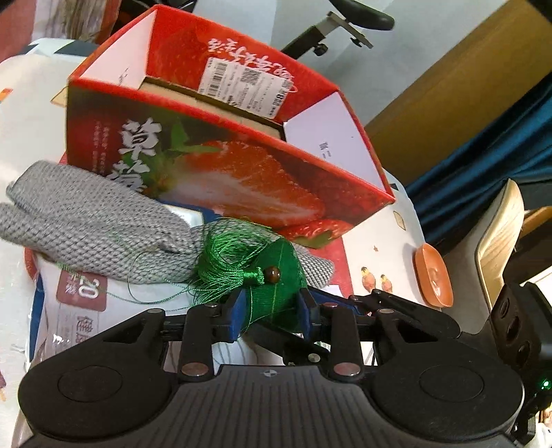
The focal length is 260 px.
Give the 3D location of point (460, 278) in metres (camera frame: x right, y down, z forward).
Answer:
(0.482, 0.116, 0.521)

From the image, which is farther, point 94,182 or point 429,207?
point 429,207

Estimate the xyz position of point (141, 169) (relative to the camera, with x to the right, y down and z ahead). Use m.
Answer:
(-0.101, -0.049, 0.179)

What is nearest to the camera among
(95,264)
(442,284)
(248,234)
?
(95,264)

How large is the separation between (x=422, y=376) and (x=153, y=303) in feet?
0.474

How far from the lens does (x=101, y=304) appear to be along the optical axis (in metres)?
0.119

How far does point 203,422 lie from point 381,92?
945mm

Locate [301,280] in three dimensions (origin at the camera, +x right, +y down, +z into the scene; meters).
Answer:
(0.020, 0.031, 0.164)

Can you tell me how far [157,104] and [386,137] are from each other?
0.771 meters

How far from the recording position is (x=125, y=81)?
213 mm

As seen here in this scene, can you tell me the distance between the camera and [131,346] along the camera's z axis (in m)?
0.065

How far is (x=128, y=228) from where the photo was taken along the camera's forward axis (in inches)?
5.64

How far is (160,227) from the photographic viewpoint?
0.530 feet

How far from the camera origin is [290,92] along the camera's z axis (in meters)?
0.361

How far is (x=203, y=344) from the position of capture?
73 mm

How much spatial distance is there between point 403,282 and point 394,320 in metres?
0.410

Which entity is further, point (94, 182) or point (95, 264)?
point (94, 182)

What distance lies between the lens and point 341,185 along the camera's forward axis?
8.81 inches

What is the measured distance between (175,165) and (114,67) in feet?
0.393

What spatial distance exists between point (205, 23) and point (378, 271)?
0.458 metres

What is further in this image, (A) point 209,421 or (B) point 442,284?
(B) point 442,284

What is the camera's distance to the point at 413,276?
468mm

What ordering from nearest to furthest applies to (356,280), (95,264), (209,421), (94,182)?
(209,421) < (95,264) < (94,182) < (356,280)
